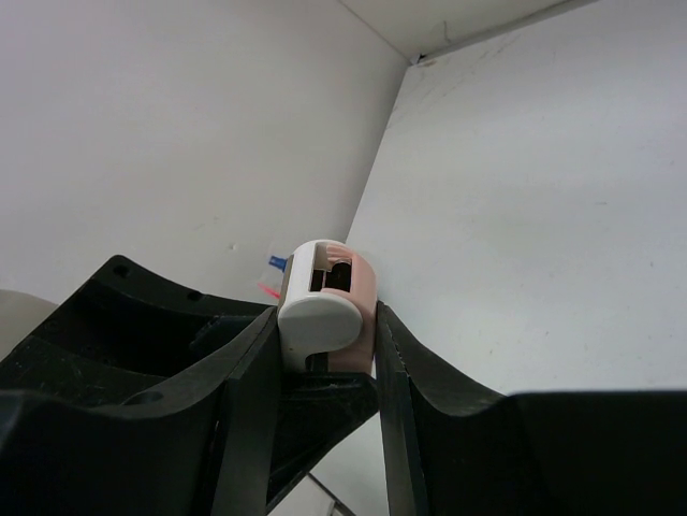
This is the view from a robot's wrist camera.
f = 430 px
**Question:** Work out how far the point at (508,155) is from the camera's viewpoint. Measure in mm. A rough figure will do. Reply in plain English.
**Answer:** The distance between the lens and the point at (508,155) is 539 mm.

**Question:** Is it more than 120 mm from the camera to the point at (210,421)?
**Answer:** No.

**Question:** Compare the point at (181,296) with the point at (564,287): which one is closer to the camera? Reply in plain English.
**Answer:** Of the two, the point at (181,296) and the point at (564,287), the one nearest the camera is the point at (181,296).

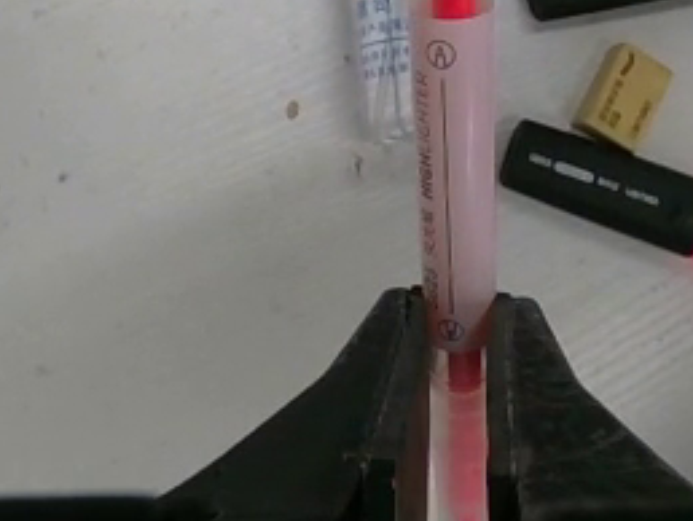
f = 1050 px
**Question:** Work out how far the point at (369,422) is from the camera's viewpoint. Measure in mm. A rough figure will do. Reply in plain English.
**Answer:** The distance between the lens and the point at (369,422) is 97 mm.

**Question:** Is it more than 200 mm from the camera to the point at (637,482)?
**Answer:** No.

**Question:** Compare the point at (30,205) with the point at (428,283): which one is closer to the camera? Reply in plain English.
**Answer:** Of the two, the point at (30,205) and the point at (428,283), the one nearest the camera is the point at (428,283).

